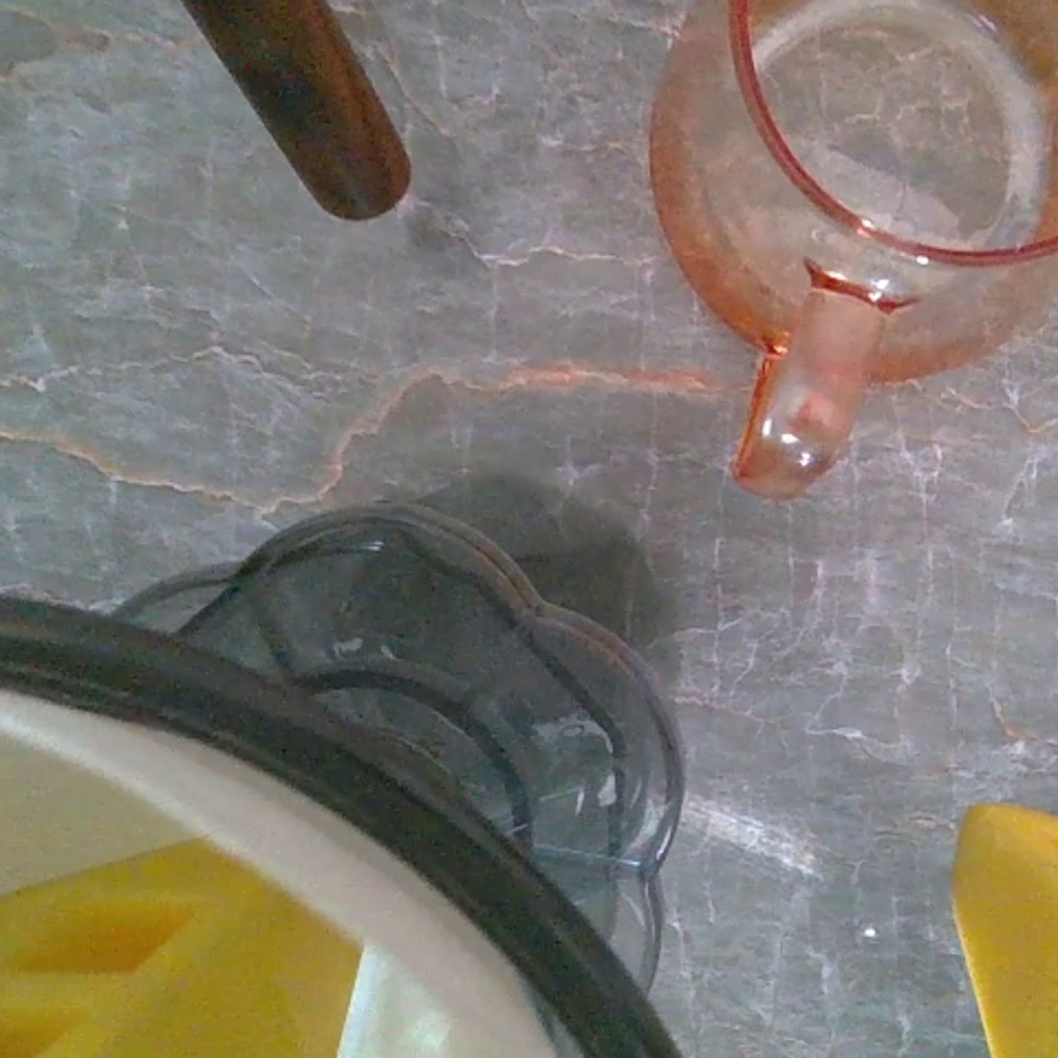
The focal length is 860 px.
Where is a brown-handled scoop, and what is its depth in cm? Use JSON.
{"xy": [285, 49], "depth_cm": 14.4}
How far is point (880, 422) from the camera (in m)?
0.216
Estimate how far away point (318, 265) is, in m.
0.217
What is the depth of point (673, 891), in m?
0.233
